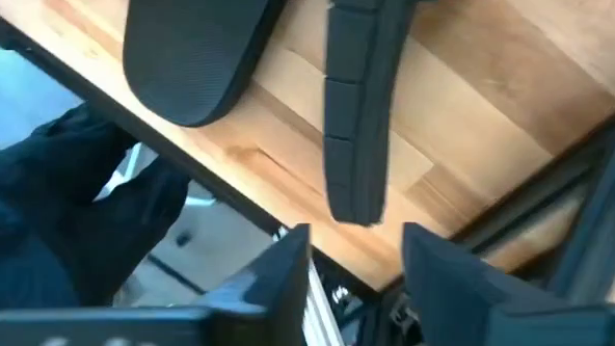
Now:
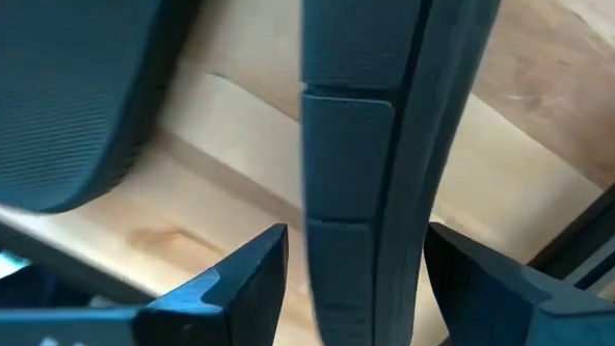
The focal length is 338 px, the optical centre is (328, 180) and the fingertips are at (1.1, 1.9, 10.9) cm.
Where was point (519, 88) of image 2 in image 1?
[491, 75]
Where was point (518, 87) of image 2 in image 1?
[490, 74]
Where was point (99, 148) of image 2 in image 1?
[220, 91]
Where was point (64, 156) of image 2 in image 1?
[201, 93]
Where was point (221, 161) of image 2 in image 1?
[288, 106]
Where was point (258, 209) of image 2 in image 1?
[308, 140]
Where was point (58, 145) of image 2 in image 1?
[197, 82]
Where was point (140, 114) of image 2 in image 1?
[243, 72]
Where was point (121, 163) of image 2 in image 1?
[231, 102]
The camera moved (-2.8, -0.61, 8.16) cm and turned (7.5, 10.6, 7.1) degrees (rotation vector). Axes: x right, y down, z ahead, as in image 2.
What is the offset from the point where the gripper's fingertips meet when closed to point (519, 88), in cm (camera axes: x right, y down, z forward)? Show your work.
Match in image 1: (491, 75)
Lens distortion: small
Without the rotation = (491, 75) rotated by (-7.5, -10.6, -7.1) degrees = (406, 113)
Disparity in x = 406 − 519 = -113 px
Pixels from centre = 406 − 328 = 78 px
Depth = (focal length × move right − pixels from centre × move ahead) / disparity = (338 × (-2.8) − 78 × 8.16) / (-113) = (-946.4 − 636.48) / (-113) = -1582.88 / (-113) = 14.0 cm
Right of the camera = (x − centre x) × depth / focal length = (519 − 328) × 14.0 / 338 = 7.9 cm
Down from the camera = (y − centre y) × depth / focal length = (88 − 180) × 14.0 / 338 = -3.8 cm
From the fingertips = (right, down, depth) − fingertips = (7.9, -3.8, 14.0) − (1.1, 1.9, 10.9) = (6.8, -5.7, 3.1) cm
Would the fingertips close on that exact spot? no
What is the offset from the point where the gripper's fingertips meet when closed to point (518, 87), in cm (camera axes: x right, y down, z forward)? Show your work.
Match in image 1: (490, 74)
Lens distortion: small
Without the rotation = (490, 74) rotated by (-7.5, -10.6, -7.1) degrees = (405, 112)
Disparity in x = 405 − 518 = -113 px
Pixels from centre = 405 − 328 = 77 px
Depth = (focal length × move right − pixels from centre × move ahead) / disparity = (338 × (-2.8) − 77 × 8.16) / (-113) = (-946.4 − 628.32) / (-113) = -1574.72 / (-113) = 13.9 cm
Right of the camera = (x − centre x) × depth / focal length = (518 − 328) × 13.9 / 338 = 7.8 cm
Down from the camera = (y − centre y) × depth / focal length = (87 − 180) × 13.9 / 338 = -3.8 cm
From the fingertips = (right, down, depth) − fingertips = (7.8, -3.8, 13.9) − (1.1, 1.9, 10.9) = (6.7, -5.7, 3.0) cm
Would the fingertips close on that exact spot? no
